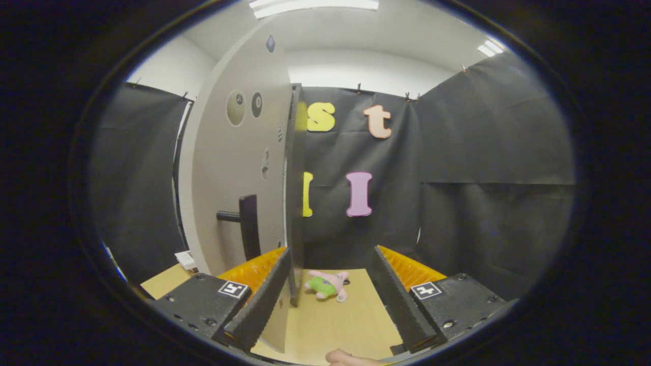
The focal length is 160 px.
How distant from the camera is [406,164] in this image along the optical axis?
965 millimetres

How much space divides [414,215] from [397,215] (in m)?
0.12

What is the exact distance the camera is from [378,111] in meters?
0.96

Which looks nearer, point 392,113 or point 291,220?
point 291,220

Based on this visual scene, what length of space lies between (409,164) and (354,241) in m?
0.69

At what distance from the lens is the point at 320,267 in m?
1.04

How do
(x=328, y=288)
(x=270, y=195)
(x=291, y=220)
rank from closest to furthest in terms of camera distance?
(x=270, y=195) < (x=291, y=220) < (x=328, y=288)

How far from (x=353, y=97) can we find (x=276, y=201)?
0.99 meters

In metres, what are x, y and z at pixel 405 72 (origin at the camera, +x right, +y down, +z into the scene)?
(0.676, -1.164, 1.002)

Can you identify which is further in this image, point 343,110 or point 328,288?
point 343,110

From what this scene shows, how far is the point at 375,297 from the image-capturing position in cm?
60.4

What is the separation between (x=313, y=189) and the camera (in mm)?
1050

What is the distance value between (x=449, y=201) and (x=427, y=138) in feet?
1.50

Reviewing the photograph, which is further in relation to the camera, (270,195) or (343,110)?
(343,110)

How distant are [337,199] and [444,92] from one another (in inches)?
40.41

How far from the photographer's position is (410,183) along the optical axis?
96.1cm

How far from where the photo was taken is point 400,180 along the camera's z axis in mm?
985

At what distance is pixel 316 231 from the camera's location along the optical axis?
1049 millimetres

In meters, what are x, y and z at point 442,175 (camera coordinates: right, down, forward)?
(0.621, -0.064, 0.752)

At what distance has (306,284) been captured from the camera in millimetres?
625

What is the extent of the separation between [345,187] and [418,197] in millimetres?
492

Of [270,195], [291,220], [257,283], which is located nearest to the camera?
[257,283]

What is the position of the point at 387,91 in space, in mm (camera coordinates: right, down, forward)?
(441, -823, 1001)
